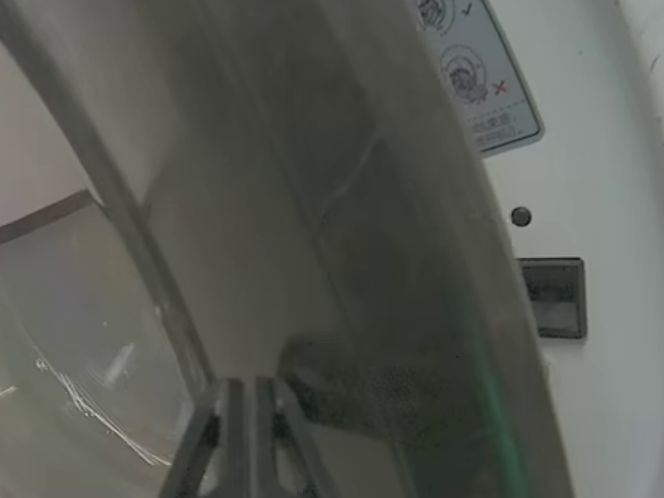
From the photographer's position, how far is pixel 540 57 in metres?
0.163

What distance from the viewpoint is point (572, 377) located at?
19.2cm

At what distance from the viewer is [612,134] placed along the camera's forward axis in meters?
0.159

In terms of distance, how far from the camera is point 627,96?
15.1cm

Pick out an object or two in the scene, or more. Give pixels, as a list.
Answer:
- door [403, 462]

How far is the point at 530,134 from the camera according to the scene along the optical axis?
0.173 metres
